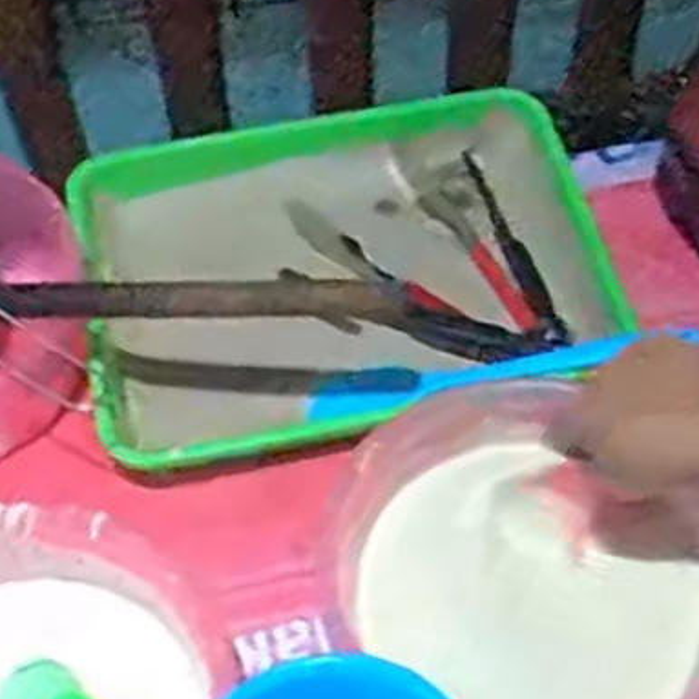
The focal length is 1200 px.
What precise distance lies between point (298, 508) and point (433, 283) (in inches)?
9.57

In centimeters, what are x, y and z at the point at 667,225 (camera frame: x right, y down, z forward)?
(22.5, -8.9, 83.8)

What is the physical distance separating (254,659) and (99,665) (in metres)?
0.09

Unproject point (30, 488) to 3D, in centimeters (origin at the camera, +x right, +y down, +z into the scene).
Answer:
(-21.1, 9.3, 81.9)

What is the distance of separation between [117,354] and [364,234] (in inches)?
8.36

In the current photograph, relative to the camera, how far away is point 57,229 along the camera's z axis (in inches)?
33.96

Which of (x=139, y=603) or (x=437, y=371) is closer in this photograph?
(x=139, y=603)

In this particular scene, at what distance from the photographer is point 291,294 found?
678mm

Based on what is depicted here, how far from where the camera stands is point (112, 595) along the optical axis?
0.69 metres

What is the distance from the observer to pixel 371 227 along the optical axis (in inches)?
36.00

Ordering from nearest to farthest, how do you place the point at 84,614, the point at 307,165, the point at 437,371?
the point at 84,614, the point at 437,371, the point at 307,165

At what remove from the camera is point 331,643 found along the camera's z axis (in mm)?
718

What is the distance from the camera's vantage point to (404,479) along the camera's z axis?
0.72 m

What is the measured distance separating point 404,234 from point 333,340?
14.5 centimetres

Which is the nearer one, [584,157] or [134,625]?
[134,625]

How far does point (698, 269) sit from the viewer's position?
2.739 feet

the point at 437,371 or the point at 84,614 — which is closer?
the point at 84,614

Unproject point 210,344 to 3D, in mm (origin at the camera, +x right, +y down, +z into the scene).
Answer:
(-92, -3, 817)

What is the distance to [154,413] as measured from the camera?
827mm

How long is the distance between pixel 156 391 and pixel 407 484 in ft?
0.65

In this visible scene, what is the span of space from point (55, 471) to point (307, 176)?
0.28 m

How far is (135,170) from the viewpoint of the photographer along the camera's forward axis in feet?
2.98

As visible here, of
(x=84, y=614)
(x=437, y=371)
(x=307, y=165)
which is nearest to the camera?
(x=84, y=614)
